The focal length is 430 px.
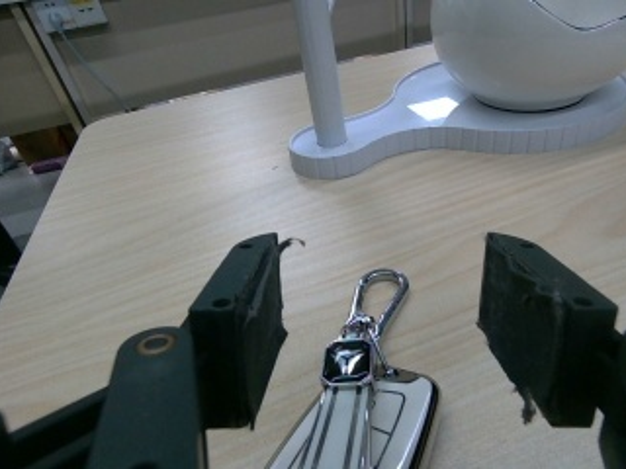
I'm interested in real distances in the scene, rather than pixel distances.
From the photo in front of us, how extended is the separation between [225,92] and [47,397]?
0.341m

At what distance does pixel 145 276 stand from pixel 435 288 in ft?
0.470

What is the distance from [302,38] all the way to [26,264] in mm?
201

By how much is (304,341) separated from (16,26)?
1.569 m

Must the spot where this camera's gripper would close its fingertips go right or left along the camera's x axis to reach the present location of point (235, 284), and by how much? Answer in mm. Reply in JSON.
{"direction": "left", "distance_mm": 33}

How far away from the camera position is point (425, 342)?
6.30 inches

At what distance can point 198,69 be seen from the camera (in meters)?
1.478

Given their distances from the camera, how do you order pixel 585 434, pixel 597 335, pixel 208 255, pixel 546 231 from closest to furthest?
pixel 597 335 < pixel 585 434 < pixel 546 231 < pixel 208 255

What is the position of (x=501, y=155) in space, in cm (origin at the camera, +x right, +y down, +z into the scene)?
(12.0, -5.0, 25.9)

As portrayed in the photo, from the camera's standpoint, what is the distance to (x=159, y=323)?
0.636 ft

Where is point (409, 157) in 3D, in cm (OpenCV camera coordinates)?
(6.4, -5.1, 27.6)

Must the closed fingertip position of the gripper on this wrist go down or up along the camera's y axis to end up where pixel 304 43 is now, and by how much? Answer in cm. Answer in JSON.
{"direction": "up", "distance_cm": 11.7}

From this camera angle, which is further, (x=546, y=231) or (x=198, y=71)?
(x=198, y=71)

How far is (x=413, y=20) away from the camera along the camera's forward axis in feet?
5.033

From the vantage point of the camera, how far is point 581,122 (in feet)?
0.815

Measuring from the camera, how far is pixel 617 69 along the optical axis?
0.235m

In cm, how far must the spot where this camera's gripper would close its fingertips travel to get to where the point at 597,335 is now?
5.5

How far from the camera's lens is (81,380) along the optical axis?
17.6 cm

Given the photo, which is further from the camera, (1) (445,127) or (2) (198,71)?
(2) (198,71)

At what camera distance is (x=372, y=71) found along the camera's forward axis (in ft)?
1.409

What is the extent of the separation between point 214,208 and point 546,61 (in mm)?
211

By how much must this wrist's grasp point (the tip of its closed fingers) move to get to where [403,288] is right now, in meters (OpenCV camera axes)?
(0.020, 0.016, 0.068)

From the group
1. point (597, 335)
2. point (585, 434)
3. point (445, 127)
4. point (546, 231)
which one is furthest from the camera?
point (445, 127)

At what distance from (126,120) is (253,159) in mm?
188

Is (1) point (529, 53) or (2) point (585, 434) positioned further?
(1) point (529, 53)

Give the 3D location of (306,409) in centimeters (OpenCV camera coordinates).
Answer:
(-0.2, 6.1, 14.8)

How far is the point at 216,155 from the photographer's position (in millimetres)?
325
